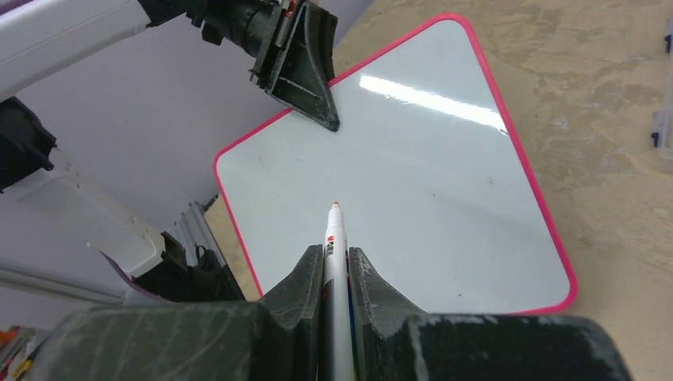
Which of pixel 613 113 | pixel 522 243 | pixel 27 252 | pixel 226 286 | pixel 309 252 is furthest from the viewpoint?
pixel 27 252

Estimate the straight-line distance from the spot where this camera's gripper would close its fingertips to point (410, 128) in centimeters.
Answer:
21.0

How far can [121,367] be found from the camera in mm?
31

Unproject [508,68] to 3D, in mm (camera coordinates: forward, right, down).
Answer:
(476, 230, -176)

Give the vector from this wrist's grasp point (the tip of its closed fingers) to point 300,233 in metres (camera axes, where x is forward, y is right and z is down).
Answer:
(0.258, -0.048, 0.019)

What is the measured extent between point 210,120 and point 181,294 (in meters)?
0.40

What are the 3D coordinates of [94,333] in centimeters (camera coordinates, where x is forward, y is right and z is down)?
(3.3, -2.4, 1.3)

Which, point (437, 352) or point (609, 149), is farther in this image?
point (609, 149)

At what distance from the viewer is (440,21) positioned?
11.51 inches

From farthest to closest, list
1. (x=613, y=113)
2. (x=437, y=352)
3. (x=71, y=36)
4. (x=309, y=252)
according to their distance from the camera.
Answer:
(x=613, y=113), (x=71, y=36), (x=309, y=252), (x=437, y=352)

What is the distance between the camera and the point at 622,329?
284 millimetres

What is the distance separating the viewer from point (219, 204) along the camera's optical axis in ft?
2.52

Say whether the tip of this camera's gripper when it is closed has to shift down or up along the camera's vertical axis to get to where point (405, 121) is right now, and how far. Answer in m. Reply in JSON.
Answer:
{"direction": "up", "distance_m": 0.096}

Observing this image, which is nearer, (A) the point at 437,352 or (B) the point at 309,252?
(A) the point at 437,352

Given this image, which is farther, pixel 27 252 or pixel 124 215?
pixel 27 252

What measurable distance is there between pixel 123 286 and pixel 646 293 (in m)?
0.95

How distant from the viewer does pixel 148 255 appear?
0.49 metres

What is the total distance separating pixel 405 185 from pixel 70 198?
1.292 feet

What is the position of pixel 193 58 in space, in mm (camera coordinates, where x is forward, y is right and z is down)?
(697, -305, -279)

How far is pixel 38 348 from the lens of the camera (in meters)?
1.06

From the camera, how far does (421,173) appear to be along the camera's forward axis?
1.075ft

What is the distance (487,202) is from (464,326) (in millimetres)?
287

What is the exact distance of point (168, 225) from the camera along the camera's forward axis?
0.83 m

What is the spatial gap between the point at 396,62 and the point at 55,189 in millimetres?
407

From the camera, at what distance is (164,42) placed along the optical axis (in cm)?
65.8

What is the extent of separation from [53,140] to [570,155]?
59.2 cm

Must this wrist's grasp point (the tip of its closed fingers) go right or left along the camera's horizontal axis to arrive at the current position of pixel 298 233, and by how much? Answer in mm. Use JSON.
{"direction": "left", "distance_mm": 51}
